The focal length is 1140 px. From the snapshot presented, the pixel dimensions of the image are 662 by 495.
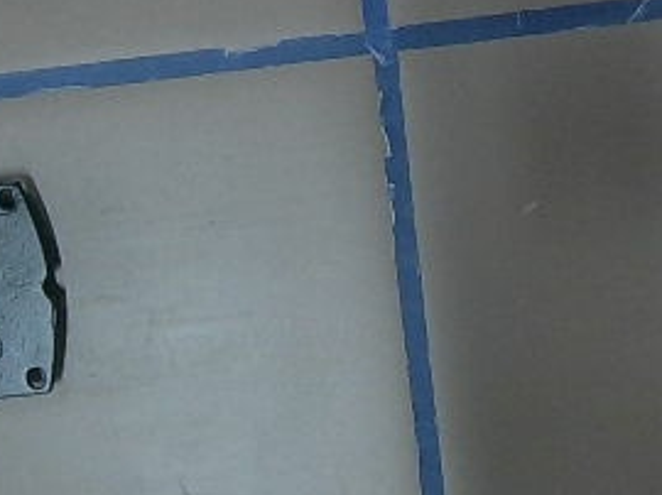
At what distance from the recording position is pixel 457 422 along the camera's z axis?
0.477 meters

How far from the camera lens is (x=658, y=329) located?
467 mm

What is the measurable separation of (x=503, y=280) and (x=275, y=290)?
0.310 feet

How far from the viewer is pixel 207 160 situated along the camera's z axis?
0.468m

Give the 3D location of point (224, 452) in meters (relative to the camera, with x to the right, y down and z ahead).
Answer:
(-0.045, 0.087, 0.484)

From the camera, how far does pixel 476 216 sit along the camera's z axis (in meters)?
0.465

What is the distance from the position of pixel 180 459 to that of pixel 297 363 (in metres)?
0.066

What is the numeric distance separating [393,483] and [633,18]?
21.6cm

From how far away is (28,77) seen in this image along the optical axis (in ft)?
1.535

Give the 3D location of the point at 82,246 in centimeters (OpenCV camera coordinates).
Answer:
(-10.3, 0.0, 47.5)

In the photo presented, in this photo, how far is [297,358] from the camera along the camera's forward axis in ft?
1.564

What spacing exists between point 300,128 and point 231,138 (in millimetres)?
28

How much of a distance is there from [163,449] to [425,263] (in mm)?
137

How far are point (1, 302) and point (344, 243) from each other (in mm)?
143

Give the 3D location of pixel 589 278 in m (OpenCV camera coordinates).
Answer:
(0.107, 0.013, 0.466)

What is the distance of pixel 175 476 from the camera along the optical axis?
486 mm

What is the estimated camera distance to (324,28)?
459 mm

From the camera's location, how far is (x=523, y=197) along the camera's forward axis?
1.520ft
